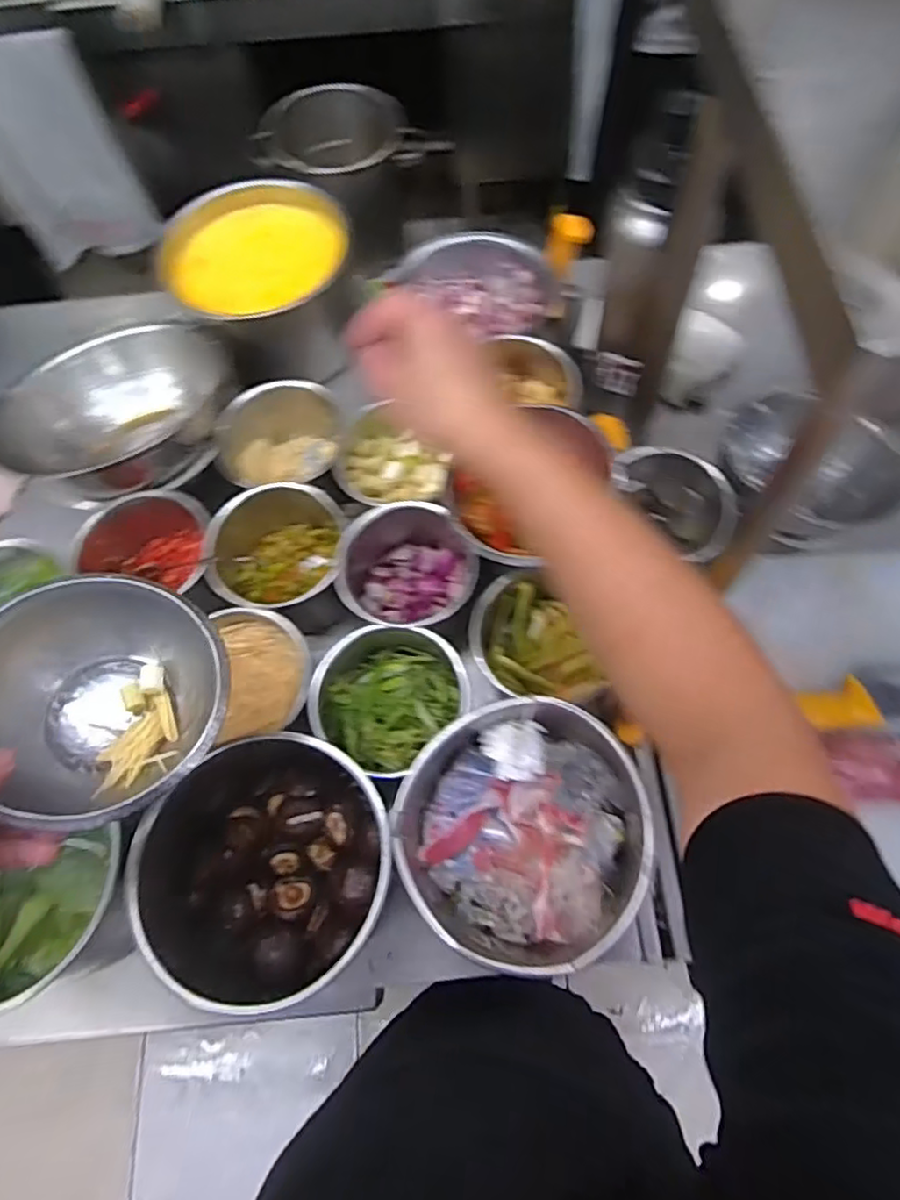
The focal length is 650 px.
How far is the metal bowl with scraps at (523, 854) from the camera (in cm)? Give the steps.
Opposite edges: (523, 699), (523, 977)
True span ~ 20.7 cm
Span in the image = 977 - 699 = 278 px
Depth = focal length * true span / span in the image = 650 * 20.7 / 278 = 48.4 cm
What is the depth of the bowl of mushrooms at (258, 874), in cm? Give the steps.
Opposite edges: (256, 737), (256, 1018)
True span ~ 20.7 cm
Span in the image = 1018 - 737 = 281 px
Depth = focal length * true span / span in the image = 650 * 20.7 / 281 = 47.9 cm
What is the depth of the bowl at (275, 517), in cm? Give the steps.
Opposite edges: (203, 543), (339, 543)
True span ~ 12.7 cm
Span in the image = 339 - 203 = 136 px
Depth = focal length * true span / span in the image = 650 * 12.7 / 136 = 60.7 cm
